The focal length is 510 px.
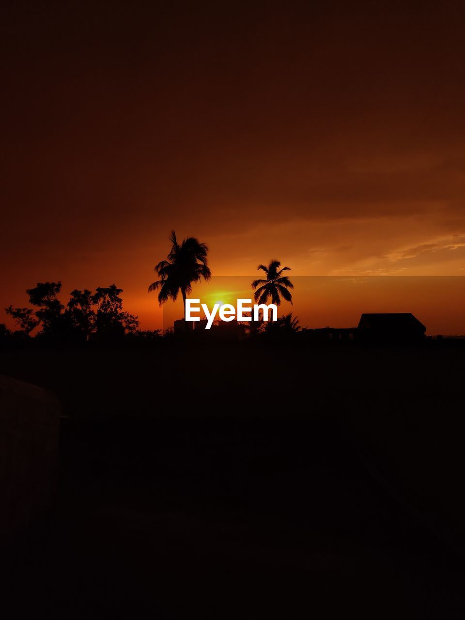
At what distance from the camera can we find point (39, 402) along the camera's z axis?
3.81m

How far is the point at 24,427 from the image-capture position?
3588 millimetres

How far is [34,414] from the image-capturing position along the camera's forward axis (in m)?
3.71

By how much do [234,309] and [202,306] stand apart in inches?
92.7

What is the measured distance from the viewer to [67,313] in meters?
42.1

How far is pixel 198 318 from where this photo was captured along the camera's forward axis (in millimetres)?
36219

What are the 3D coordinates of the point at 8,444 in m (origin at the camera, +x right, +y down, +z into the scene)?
(-1.48, 0.90, 3.39)

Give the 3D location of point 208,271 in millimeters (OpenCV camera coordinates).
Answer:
(-1961, -3149, 41750)

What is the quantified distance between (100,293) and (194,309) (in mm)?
9564

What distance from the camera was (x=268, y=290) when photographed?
47031 millimetres

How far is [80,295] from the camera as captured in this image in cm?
4200

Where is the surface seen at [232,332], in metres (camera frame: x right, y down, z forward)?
(0.02, 1.52, 35.22)

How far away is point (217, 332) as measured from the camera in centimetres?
3428

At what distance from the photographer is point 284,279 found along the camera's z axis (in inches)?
1847
